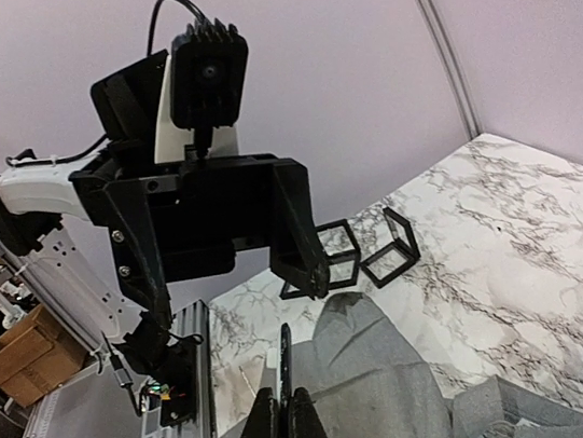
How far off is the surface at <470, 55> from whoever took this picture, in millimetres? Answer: 626 mm
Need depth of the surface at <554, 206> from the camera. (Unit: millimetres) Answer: 458 mm
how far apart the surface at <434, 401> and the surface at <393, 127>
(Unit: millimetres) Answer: 570 mm
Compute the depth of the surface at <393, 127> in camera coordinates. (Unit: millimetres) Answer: 732 mm
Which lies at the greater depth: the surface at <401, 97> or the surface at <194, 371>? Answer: the surface at <401, 97>
